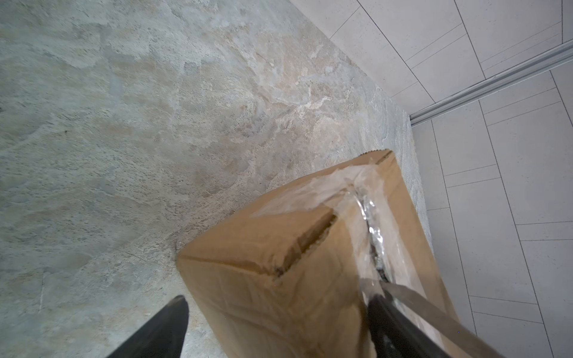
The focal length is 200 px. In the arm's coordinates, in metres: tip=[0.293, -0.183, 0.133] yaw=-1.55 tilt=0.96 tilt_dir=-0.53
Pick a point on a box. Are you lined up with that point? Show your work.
Box: pixel (269, 271)
Spot straight below the gripper: (275, 306)
Error right in the image ~ -0.020 m
Error up in the image ~ 0.016 m
Image right, in the arm's axes = (cos(yaw), sin(yaw)) = (cos(-1.55), sin(-1.55)) = (0.021, -1.000)
Image up, in the arm's axes = (-sin(yaw), cos(yaw)) = (1.000, 0.021)
Move = error right * image right + error up * image up = -0.020 * (0.021, -1.000) + 0.016 * (1.000, 0.021) = (0.016, 0.020) m
Target = tip + move = (0.293, -0.183) + (0.016, 0.020) = (0.309, -0.163) m
Length of the move = sqrt(0.016**2 + 0.020**2) = 0.026 m
Lined up (within 0.02 m)? 0.026 >= 0.02, so no
